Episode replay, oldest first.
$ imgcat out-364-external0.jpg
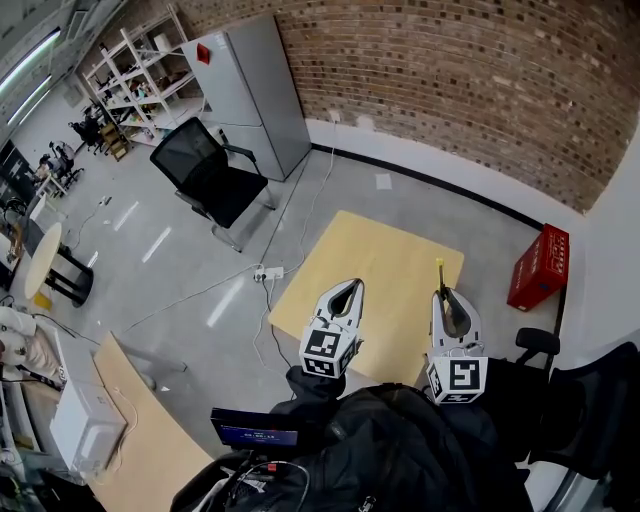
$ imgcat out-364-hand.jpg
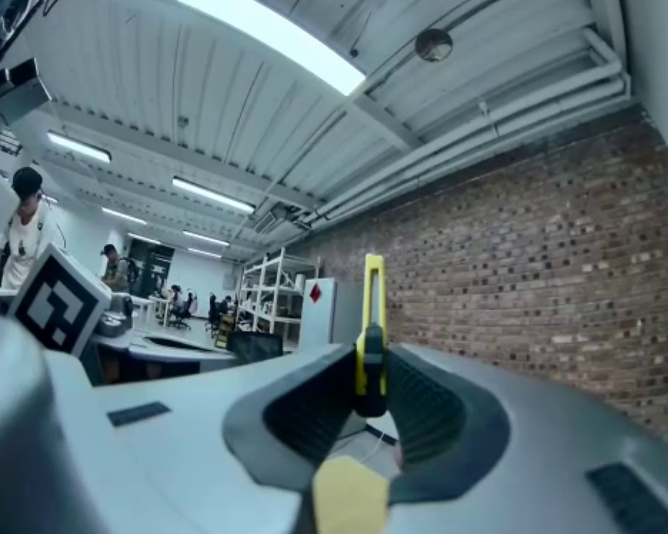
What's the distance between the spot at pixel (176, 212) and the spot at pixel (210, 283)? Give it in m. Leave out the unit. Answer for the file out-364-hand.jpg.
1.97
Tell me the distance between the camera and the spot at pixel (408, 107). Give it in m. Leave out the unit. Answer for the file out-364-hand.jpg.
1.40
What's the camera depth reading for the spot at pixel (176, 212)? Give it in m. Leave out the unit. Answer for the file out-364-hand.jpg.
4.20
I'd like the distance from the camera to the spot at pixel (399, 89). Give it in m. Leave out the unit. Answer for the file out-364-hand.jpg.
1.25
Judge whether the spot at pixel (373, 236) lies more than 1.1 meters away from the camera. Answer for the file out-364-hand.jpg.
Yes.
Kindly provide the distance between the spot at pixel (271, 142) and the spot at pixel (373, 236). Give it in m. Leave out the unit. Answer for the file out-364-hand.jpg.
1.53
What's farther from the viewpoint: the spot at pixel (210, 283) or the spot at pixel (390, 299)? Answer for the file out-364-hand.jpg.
spot at pixel (210, 283)
